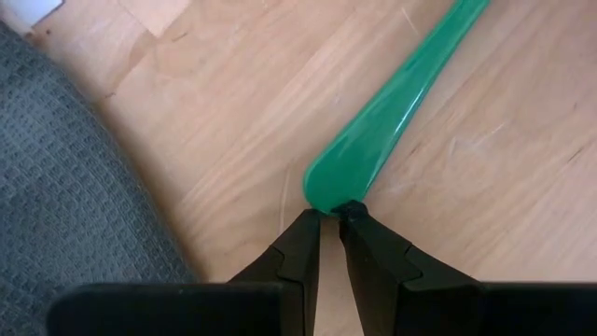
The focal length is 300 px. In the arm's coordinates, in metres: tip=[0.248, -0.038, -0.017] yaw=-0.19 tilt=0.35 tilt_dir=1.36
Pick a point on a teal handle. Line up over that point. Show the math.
Teal handle: at (342, 172)
Where the gripper would land: (328, 223)
Gap right in the picture ≈ 0.005 m
Gap up in the picture ≈ 0.018 m
Picture right, in the arm's axes = (cos(yaw), sin(yaw)) = (cos(-0.19), sin(-0.19)) = (0.982, -0.189)
Picture up, in the arm's axes = (-sin(yaw), cos(yaw)) = (0.189, 0.982)
Move = gap right × picture right + gap up × picture up = 0.005 × (0.982, -0.189) + 0.018 × (0.189, 0.982) = (0.008, 0.017) m
New position = tip + move = (0.248, -0.038) + (0.008, 0.017) = (0.256, -0.021) m
Length of the move = √(0.008² + 0.017²) = 0.019 m
Already lined up (within 0.02 m)? 0.019 < 0.02, so yes
